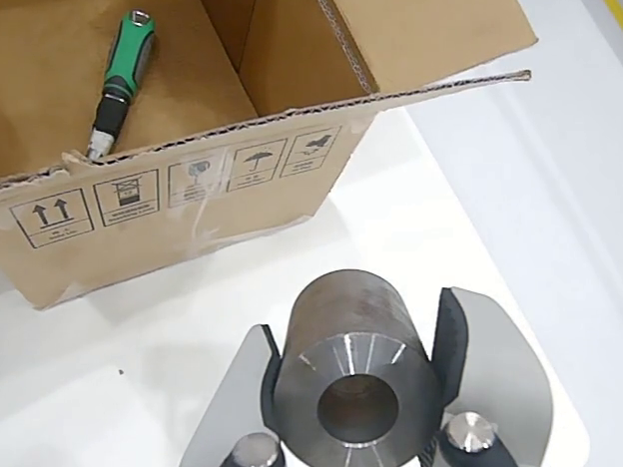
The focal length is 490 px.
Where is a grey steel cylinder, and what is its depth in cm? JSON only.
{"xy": [357, 389], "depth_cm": 10.9}
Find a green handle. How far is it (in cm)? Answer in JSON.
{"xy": [132, 49], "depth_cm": 39.0}
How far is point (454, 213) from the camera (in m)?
0.507
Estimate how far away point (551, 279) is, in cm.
142.1
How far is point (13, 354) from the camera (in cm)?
34.1
